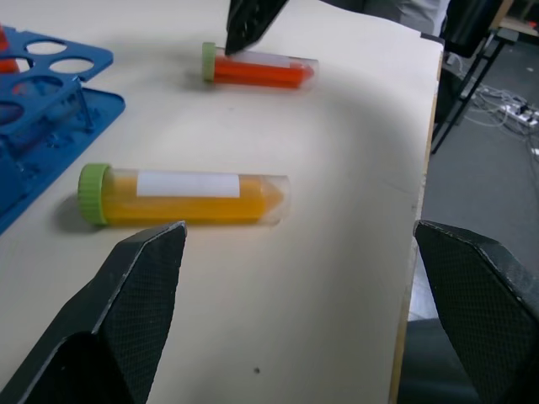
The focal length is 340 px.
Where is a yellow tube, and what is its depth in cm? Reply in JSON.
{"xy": [128, 197], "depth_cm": 18.5}
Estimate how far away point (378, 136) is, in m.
0.306
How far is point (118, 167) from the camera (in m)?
0.231
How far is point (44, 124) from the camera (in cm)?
23.3
